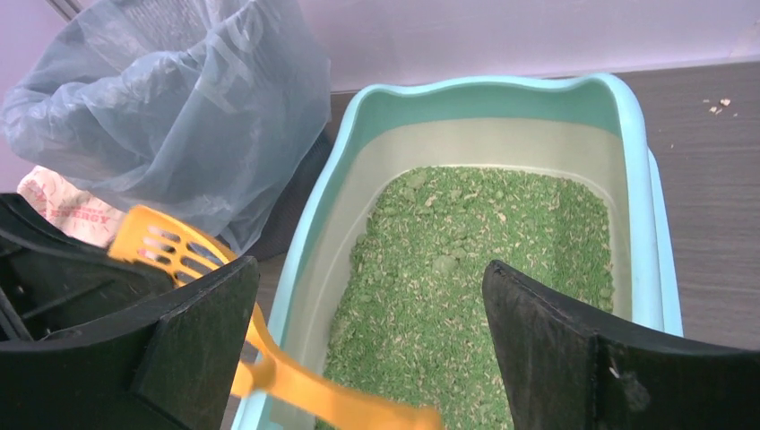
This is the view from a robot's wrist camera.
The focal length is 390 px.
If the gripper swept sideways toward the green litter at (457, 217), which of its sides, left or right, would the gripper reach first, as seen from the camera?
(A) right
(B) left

(B) left

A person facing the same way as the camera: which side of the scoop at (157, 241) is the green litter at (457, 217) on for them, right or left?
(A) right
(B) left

(A) right

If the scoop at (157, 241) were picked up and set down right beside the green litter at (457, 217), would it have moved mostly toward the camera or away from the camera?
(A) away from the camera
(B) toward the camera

(A) away from the camera

